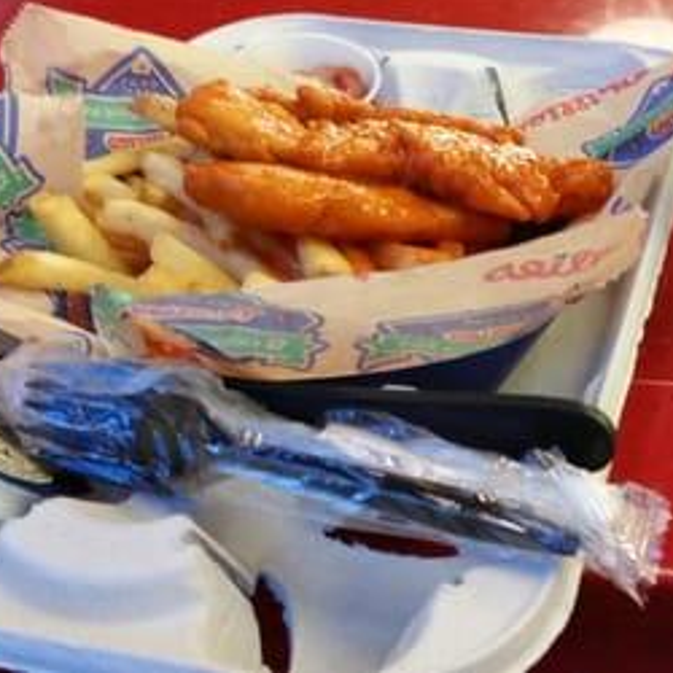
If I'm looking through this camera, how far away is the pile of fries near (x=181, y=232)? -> 70.5 cm
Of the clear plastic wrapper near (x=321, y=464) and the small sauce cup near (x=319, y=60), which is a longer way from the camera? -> the small sauce cup
